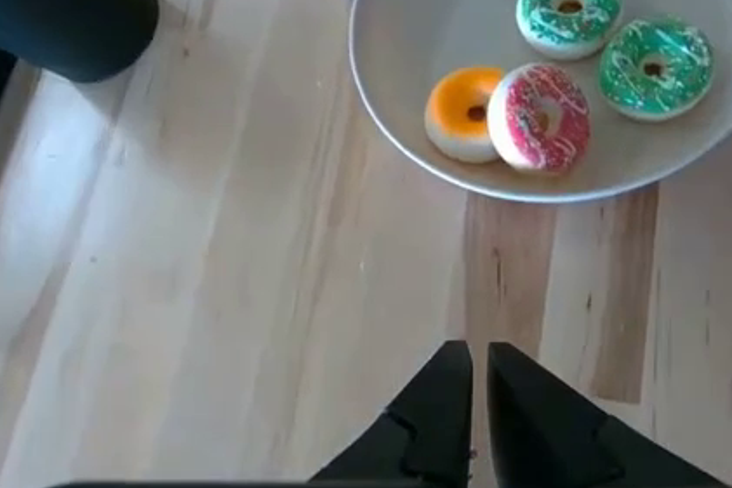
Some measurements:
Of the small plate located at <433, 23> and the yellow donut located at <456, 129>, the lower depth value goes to the yellow donut.
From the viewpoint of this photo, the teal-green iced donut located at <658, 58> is 248 millimeters away.
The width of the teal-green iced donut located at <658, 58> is 47 millimeters.
